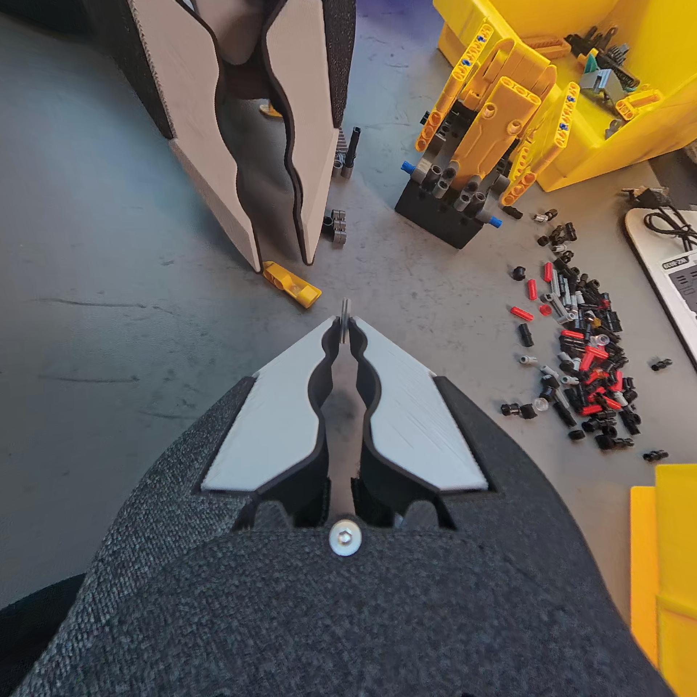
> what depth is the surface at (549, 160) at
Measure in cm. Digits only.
15.8
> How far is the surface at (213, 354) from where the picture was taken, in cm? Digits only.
14.8
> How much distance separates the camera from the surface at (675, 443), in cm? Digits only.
20.5
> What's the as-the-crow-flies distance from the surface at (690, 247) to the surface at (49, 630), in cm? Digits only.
48.2
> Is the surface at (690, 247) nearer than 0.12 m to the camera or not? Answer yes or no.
No
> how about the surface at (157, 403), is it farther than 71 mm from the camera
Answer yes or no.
Yes
